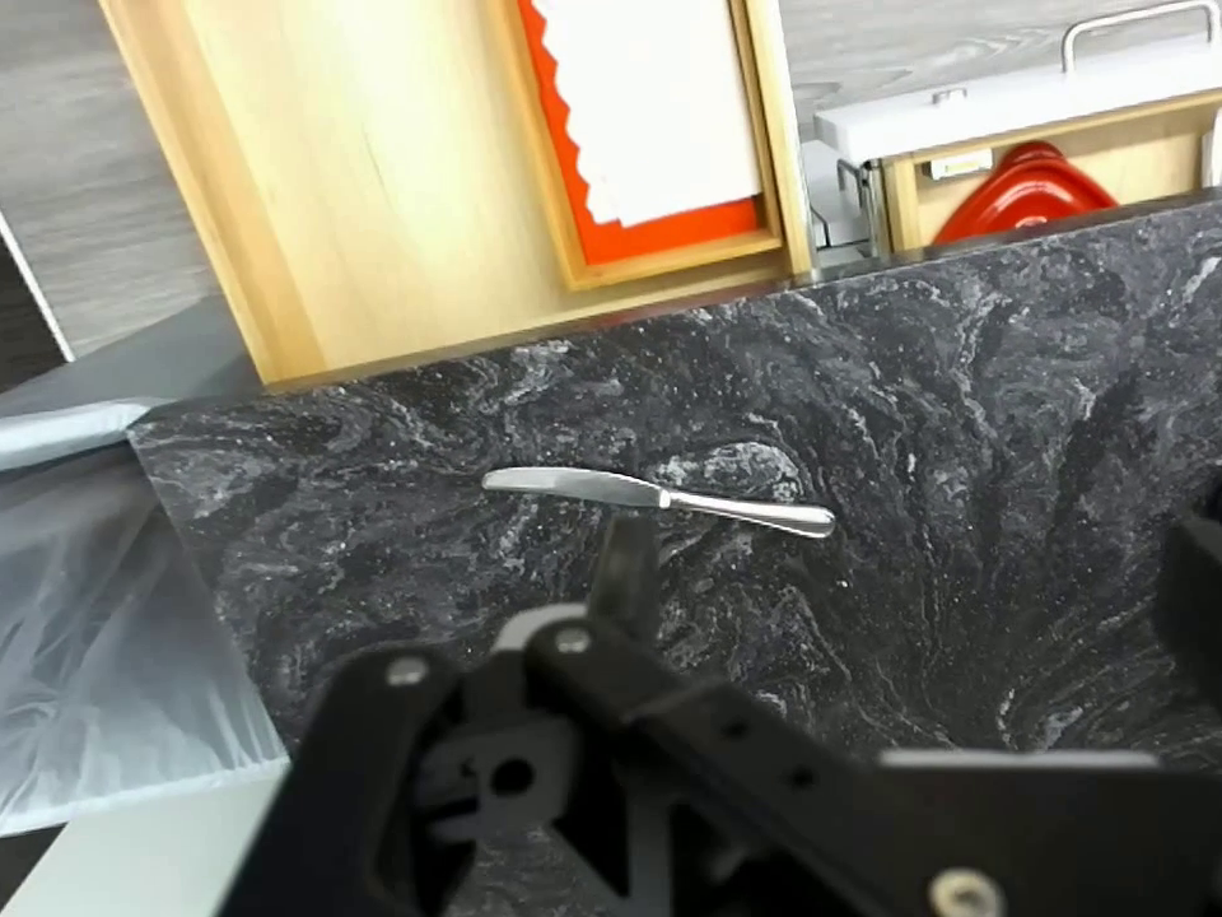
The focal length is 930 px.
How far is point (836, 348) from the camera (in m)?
0.58
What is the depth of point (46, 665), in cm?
94.3
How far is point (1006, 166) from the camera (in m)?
0.68
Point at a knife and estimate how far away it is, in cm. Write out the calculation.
Position in the image: (563, 482)
Endpoints: (489, 472), (834, 523)
Apparent size = sqrt((834 - 489)^2 + (523 - 472)^2) = 349 px
Physical size ≈ 22.7 cm
Depth = focal length * physical size / apparent size = 930 * 22.7 / 349 = 60.5 cm
